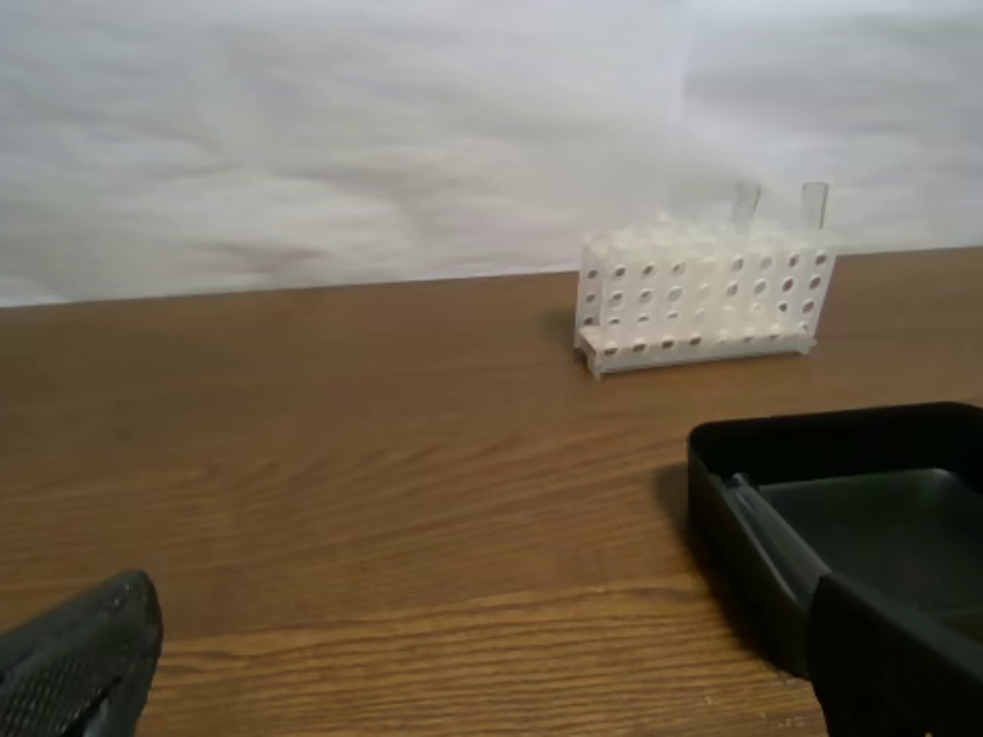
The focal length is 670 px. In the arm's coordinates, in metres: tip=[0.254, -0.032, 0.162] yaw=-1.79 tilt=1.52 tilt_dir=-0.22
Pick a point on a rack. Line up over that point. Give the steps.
Rack: pixel (707, 301)
Where the gripper would land: below the picture
Error right in the picture ≈ 0.140 m
Error up in the picture ≈ 0.373 m
Picture right, in the arm's axes = (cos(yaw), sin(yaw)) = (cos(-1.79), sin(-1.79)) = (-0.217, -0.976)
Picture up, in the arm's axes = (-sin(yaw), cos(yaw)) = (0.976, -0.217)
Move = error right × picture right + error up × picture up = 0.140 × (-0.217, -0.976) + 0.373 × (0.976, -0.217) = (0.334, -0.218) m
New position = tip + move = (0.254, -0.032) + (0.334, -0.218) = (0.588, -0.250) m
Length of the move = √(0.334² + (-0.218)²) = 0.399 m
Lined up to begin with (within 0.02 m)? 0.399 ≥ 0.02, so no
